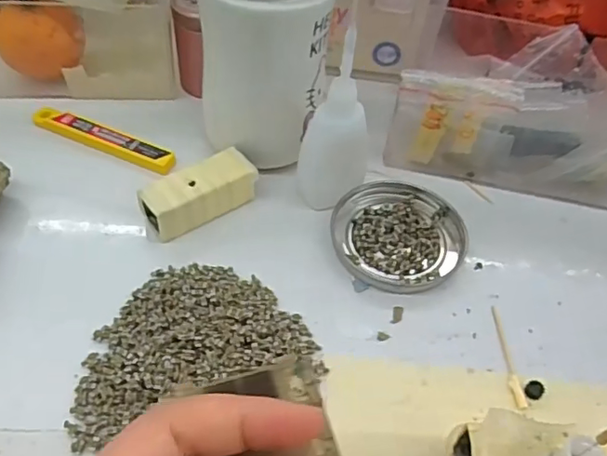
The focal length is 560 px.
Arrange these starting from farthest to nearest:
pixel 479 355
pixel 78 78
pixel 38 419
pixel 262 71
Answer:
1. pixel 78 78
2. pixel 262 71
3. pixel 479 355
4. pixel 38 419

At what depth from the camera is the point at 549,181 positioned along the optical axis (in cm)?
36.6

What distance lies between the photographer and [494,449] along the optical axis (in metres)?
0.223

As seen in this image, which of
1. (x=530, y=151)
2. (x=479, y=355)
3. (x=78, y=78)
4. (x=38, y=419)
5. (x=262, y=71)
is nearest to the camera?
(x=38, y=419)

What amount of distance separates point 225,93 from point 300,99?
4.6 centimetres

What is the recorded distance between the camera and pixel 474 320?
30.6cm

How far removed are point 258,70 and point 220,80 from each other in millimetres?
28

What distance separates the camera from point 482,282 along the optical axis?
32.4 centimetres

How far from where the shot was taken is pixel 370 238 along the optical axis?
1.099 ft

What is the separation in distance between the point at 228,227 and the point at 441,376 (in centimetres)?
14.8

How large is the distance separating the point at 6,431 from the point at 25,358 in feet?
0.118

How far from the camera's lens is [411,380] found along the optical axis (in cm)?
28.2

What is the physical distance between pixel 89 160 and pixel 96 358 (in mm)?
153

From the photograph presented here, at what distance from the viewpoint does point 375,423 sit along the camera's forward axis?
26.5 centimetres

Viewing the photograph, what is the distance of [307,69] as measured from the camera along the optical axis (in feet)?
1.057

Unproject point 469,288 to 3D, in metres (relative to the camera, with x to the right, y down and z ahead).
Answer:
(0.095, 0.034, 0.320)

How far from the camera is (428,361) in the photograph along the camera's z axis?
0.948ft

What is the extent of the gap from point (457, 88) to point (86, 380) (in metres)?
0.251

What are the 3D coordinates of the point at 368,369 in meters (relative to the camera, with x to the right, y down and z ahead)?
(0.033, 0.072, 0.284)

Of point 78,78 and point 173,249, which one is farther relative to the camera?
point 78,78

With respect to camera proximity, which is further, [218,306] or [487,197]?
[487,197]

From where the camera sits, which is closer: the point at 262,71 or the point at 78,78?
the point at 262,71

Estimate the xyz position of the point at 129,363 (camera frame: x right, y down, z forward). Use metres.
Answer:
(-0.083, 0.065, 0.266)
